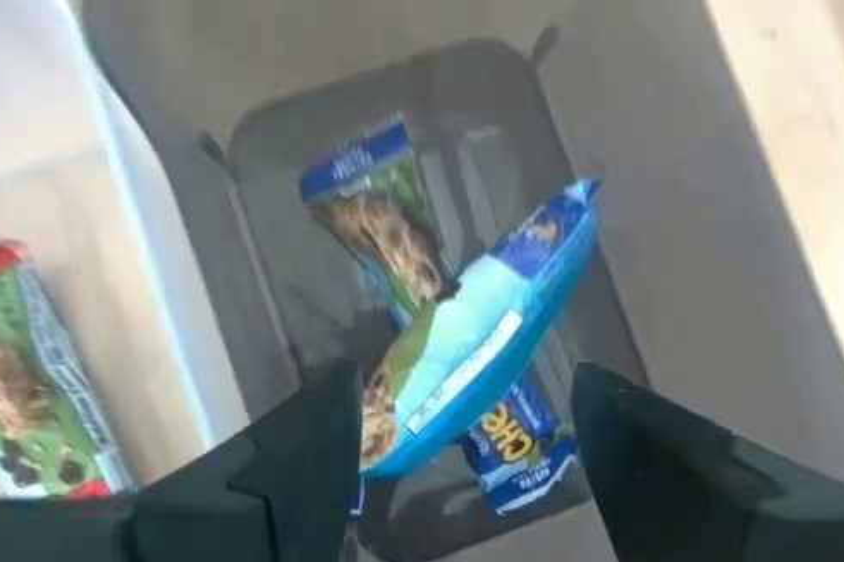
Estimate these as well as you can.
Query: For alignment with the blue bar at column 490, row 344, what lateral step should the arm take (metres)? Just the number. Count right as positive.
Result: 0.013
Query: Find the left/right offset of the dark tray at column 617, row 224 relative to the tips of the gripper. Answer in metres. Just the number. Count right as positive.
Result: 0.062
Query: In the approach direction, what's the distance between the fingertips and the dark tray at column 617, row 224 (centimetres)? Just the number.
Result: 9.8
